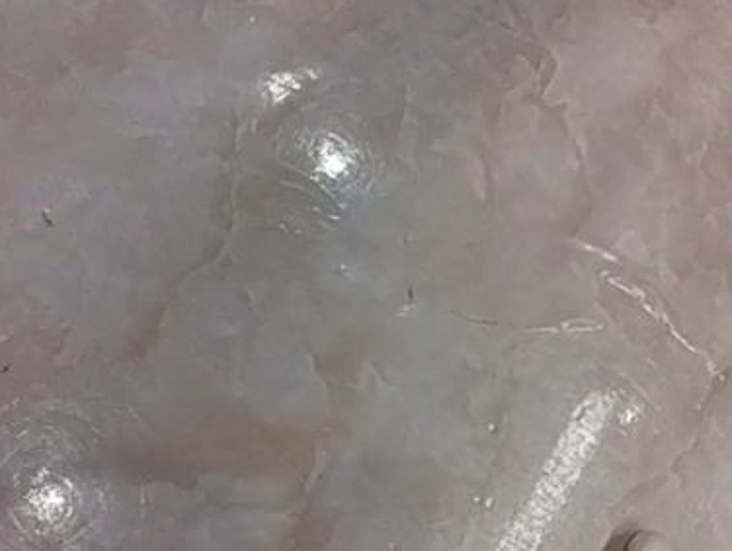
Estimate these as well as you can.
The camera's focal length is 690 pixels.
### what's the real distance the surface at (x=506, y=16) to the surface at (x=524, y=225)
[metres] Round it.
~0.09 m

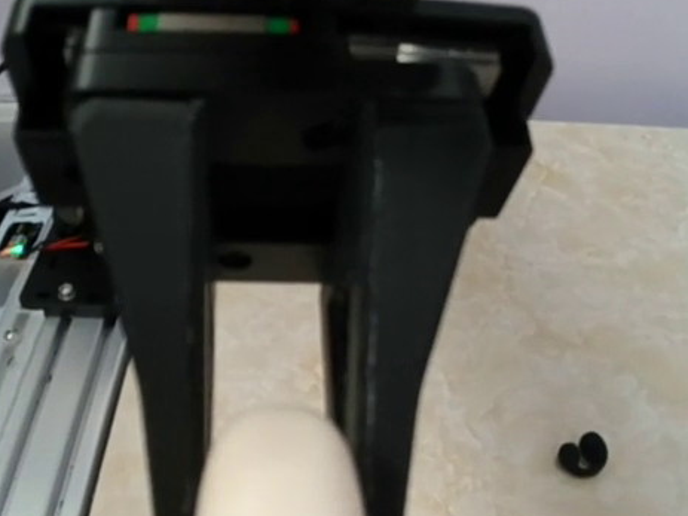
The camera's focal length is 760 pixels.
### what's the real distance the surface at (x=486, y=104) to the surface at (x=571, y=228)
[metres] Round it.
~0.45 m

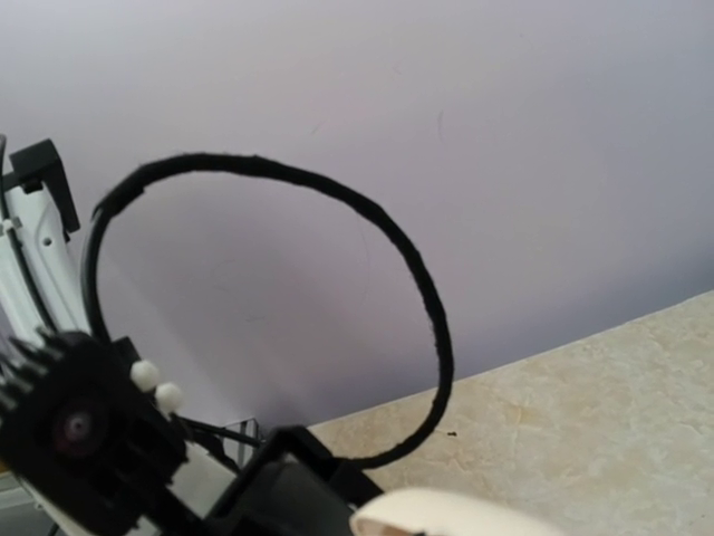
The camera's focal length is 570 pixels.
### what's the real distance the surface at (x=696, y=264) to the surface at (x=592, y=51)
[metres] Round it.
~0.34 m

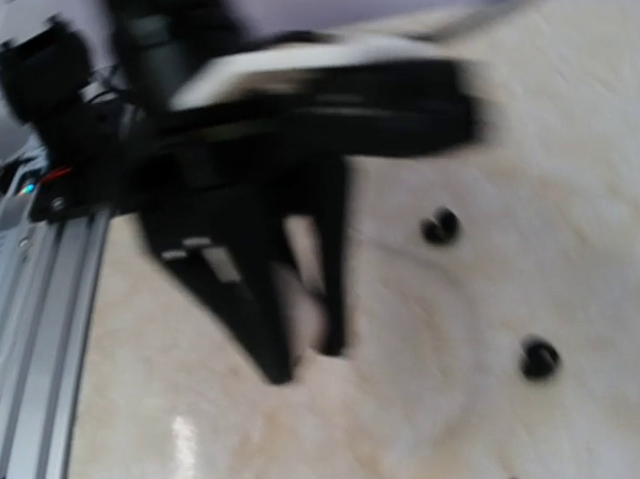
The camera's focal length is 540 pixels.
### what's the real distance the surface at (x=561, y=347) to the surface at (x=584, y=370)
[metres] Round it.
~0.02 m

